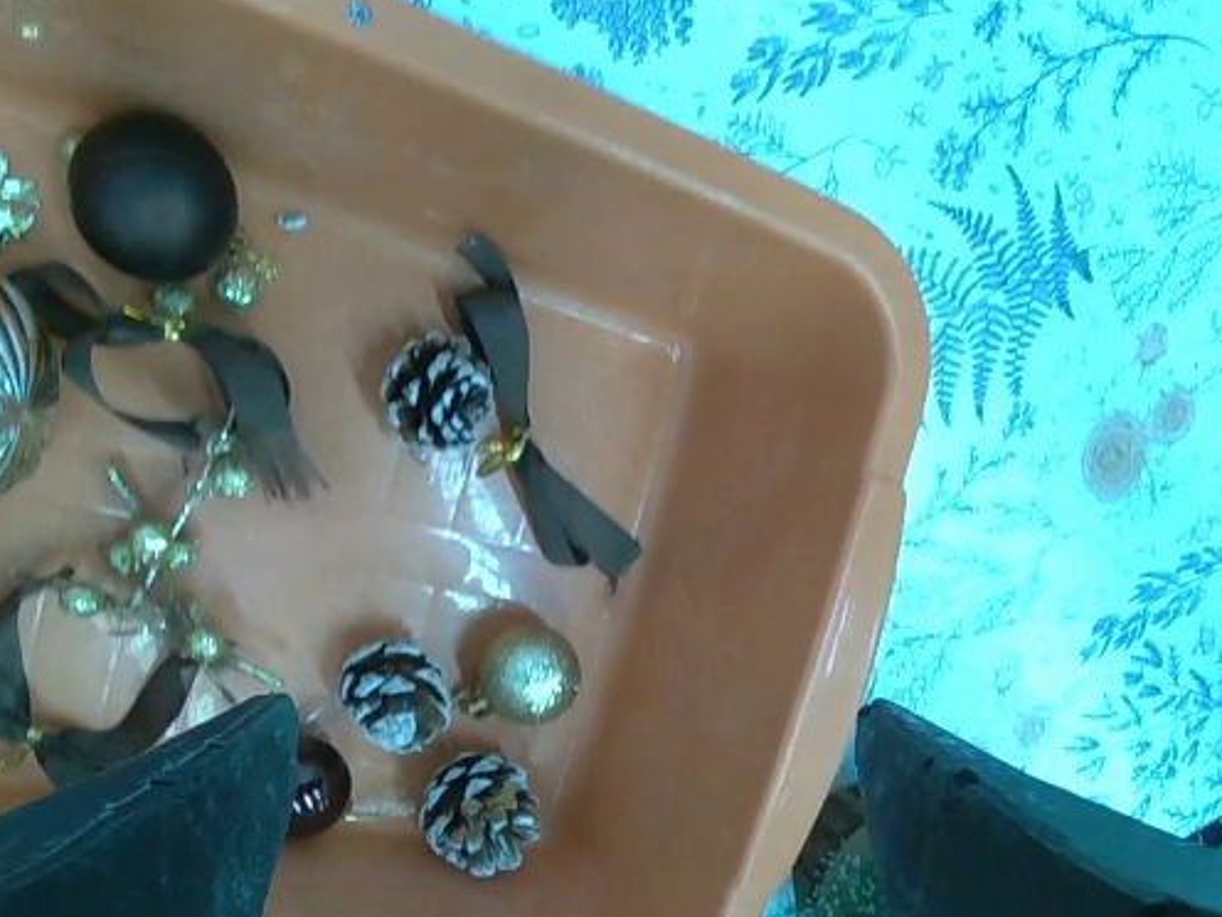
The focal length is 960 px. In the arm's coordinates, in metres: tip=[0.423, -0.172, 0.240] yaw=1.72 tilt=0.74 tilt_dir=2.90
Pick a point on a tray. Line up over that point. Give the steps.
Tray: at (730, 334)
Spot straight below the gripper: (374, 530)
Error right in the picture: about 0.121 m
Error up in the picture: about 0.073 m
Picture right, in the arm's axes = (cos(yaw), sin(yaw)) = (cos(1.72), sin(1.72)) = (-0.149, 0.989)
Picture up, in the arm's axes = (-sin(yaw), cos(yaw)) = (-0.989, -0.149)
Move = error right * picture right + error up * picture up = 0.121 * (-0.149, 0.989) + 0.073 * (-0.989, -0.149) = (-0.090, 0.109) m
New position = tip + move = (0.423, -0.172) + (-0.090, 0.109) = (0.333, -0.063) m
Length of the move = sqrt((-0.090)^2 + 0.109^2) = 0.141 m
Lined up before moving (within 0.02 m)? 0.141 >= 0.02, so no
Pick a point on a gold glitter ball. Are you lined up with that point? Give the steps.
Gold glitter ball: at (533, 664)
Spot straight below the gripper: (374, 530)
Error right in the picture: about 0.056 m
Error up in the picture: about -0.051 m
Picture right, in the arm's axes = (cos(yaw), sin(yaw)) = (cos(1.72), sin(1.72)) = (-0.149, 0.989)
Picture up, in the arm's axes = (-sin(yaw), cos(yaw)) = (-0.989, -0.149)
Move = error right * picture right + error up * picture up = 0.056 * (-0.149, 0.989) + (-0.051) * (-0.989, -0.149) = (0.042, 0.063) m
New position = tip + move = (0.423, -0.172) + (0.042, 0.063) = (0.465, -0.109) m
Length of the move = sqrt(0.042^2 + 0.063^2) = 0.076 m
Lined up (within 0.02 m)? 0.076 >= 0.02, so no
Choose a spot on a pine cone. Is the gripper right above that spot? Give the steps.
Pine cone: at (476, 807)
Spot straight below the gripper: (374, 530)
Error right in the picture: about 0.033 m
Error up in the picture: about -0.105 m
Picture right, in the arm's axes = (cos(yaw), sin(yaw)) = (cos(1.72), sin(1.72)) = (-0.149, 0.989)
Picture up, in the arm's axes = (-sin(yaw), cos(yaw)) = (-0.989, -0.149)
Move = error right * picture right + error up * picture up = 0.033 * (-0.149, 0.989) + (-0.105) * (-0.989, -0.149) = (0.099, 0.048) m
New position = tip + move = (0.423, -0.172) + (0.099, 0.048) = (0.522, -0.124) m
Length of the move = sqrt(0.099^2 + 0.048^2) = 0.110 m
Lined up (within 0.02 m)? 0.110 >= 0.02, so no
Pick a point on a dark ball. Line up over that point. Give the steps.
Dark ball: at (153, 198)
Spot straight below the gripper: (374, 530)
Error right in the picture: about -0.066 m
Error up in the picture: about 0.104 m
Picture right, in the arm's axes = (cos(yaw), sin(yaw)) = (cos(1.72), sin(1.72)) = (-0.149, 0.989)
Picture up, in the arm's axes = (-sin(yaw), cos(yaw)) = (-0.989, -0.149)
Move = error right * picture right + error up * picture up = -0.066 * (-0.149, 0.989) + 0.104 * (-0.989, -0.149) = (-0.093, -0.081) m
New position = tip + move = (0.423, -0.172) + (-0.093, -0.081) = (0.330, -0.253) m
Length of the move = sqrt((-0.093)^2 + (-0.081)^2) = 0.123 m
Lined up before moving (within 0.02 m)? 0.123 >= 0.02, so no
